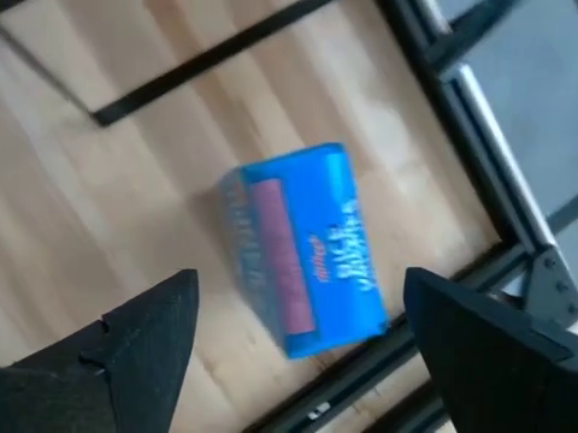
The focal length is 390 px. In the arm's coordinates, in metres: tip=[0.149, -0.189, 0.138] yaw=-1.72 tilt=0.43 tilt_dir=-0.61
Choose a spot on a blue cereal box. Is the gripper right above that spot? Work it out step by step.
Blue cereal box: pixel (311, 245)
Where the gripper would land: (285, 273)
Gap right in the picture ≈ 0.009 m
Gap up in the picture ≈ 0.008 m
Picture right, in the arm's axes = (cos(yaw), sin(yaw)) = (cos(-1.72), sin(-1.72)) = (-0.149, -0.989)
Picture up, in the arm's axes = (-sin(yaw), cos(yaw)) = (0.989, -0.149)
Move = gap right · picture right + gap up · picture up = 0.009 · (-0.149, -0.989) + 0.008 · (0.989, -0.149) = (0.007, -0.010) m
Target = tip + move = (0.149, -0.189) + (0.007, -0.010) = (0.156, -0.199) m
Distance to move = √(0.007² + (-0.010)²) = 0.012 m
Lined up (within 0.02 m)? 0.012 < 0.02, so yes
